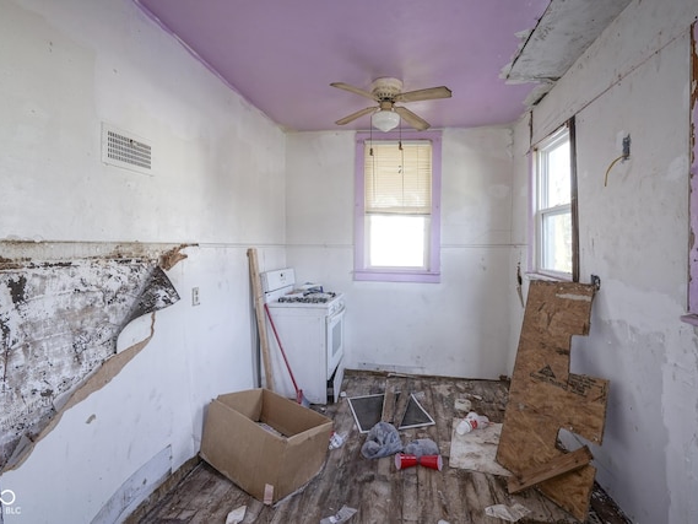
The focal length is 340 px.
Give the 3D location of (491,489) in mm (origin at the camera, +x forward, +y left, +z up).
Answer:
(2013, -845, -1347)

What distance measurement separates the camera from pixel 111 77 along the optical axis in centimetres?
164

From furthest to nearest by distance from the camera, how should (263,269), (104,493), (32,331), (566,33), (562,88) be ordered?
(263,269), (562,88), (566,33), (104,493), (32,331)

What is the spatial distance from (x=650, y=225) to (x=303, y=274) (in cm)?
301

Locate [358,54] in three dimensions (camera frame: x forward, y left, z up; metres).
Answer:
(2.18, -0.06, 1.32)

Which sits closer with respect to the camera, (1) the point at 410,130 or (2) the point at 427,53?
(2) the point at 427,53

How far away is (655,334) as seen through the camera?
155 centimetres

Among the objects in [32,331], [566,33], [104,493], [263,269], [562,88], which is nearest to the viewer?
[32,331]

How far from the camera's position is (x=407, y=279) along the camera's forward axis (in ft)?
12.1

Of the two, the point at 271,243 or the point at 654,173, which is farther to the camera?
the point at 271,243

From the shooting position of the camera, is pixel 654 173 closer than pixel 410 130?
Yes

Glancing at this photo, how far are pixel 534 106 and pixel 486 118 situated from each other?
1.40ft

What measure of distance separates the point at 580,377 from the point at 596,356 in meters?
0.22

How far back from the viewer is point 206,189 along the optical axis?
94.0 inches

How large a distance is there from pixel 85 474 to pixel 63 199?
1.18m

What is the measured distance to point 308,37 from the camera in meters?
2.03

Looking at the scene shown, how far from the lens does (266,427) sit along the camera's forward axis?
2.54m

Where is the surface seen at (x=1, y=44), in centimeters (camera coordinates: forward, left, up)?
(122, 120, 75)

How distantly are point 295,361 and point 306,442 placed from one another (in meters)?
1.12

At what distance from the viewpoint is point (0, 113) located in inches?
48.0

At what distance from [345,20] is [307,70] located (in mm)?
610

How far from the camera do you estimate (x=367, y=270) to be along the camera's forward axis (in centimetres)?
374

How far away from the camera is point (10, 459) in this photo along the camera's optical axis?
1239 mm
